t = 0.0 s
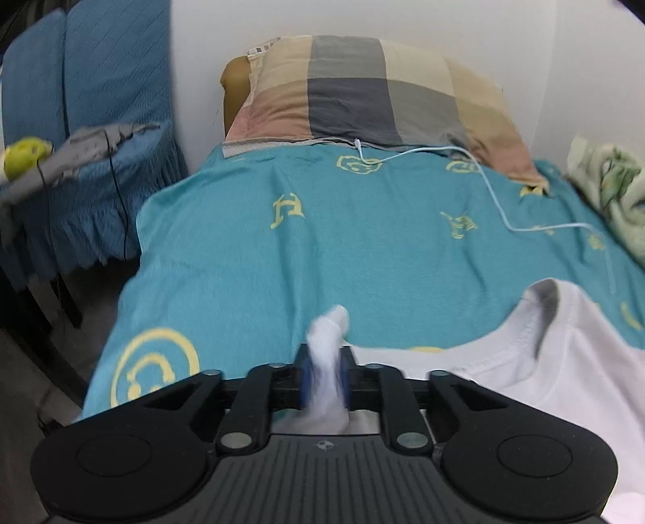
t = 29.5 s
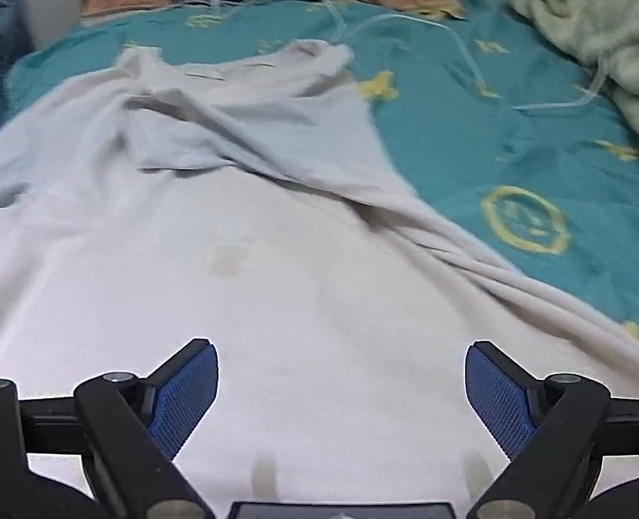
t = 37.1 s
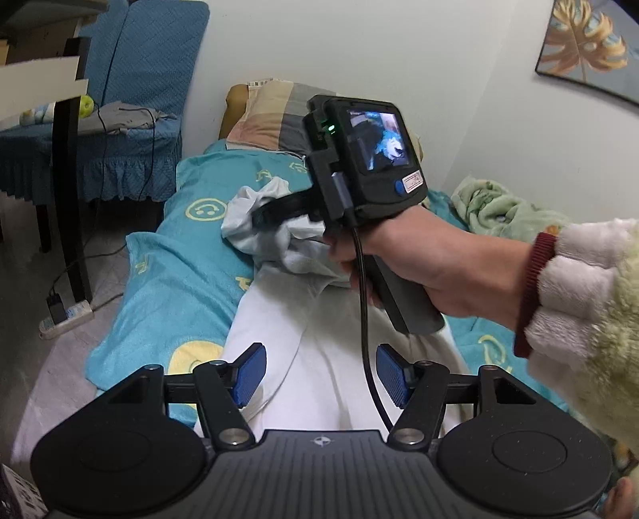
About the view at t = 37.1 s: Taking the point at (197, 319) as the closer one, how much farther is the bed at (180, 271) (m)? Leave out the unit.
0.049
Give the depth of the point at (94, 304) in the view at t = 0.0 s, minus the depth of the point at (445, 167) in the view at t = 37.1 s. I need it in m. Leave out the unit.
-0.704
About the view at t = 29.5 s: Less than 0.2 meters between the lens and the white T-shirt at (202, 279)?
no
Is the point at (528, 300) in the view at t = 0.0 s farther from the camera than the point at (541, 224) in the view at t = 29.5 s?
no
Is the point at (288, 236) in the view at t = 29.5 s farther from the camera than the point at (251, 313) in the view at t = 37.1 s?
yes
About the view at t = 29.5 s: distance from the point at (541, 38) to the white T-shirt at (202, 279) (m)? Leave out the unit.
0.784
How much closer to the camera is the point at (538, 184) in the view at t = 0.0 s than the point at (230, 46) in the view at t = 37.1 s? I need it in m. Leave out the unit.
0.393
